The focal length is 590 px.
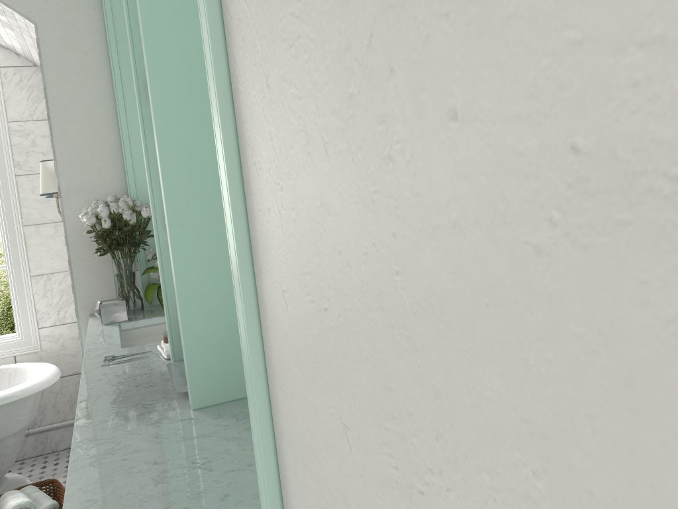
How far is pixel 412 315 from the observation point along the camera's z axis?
37 cm

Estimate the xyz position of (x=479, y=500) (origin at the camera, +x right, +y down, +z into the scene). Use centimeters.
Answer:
(8, 15, 32)

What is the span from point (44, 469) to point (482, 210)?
4612 mm

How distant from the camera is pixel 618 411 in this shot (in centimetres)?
22

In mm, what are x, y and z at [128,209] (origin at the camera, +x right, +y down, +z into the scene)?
(-1072, -102, 2992)

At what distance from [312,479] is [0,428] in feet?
11.3

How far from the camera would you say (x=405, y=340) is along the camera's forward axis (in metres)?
0.38

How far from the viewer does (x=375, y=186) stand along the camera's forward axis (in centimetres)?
39

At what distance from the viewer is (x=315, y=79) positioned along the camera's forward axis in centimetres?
47

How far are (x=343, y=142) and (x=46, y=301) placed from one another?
4448 mm

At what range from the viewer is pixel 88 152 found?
3267 mm

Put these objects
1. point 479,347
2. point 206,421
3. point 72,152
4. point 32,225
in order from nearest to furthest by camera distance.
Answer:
point 479,347 → point 206,421 → point 72,152 → point 32,225

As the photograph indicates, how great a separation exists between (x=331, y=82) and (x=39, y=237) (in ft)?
14.4

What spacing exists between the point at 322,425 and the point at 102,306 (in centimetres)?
261

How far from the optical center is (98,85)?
3.28 meters

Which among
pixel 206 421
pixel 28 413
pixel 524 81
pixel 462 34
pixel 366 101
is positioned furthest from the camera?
pixel 28 413

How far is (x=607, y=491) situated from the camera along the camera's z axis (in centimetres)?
23

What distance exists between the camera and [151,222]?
3.34 metres

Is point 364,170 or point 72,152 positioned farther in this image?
point 72,152

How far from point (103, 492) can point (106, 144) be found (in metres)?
2.53

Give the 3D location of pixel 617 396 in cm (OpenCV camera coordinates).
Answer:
(11, 6, 22)

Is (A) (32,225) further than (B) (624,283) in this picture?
Yes
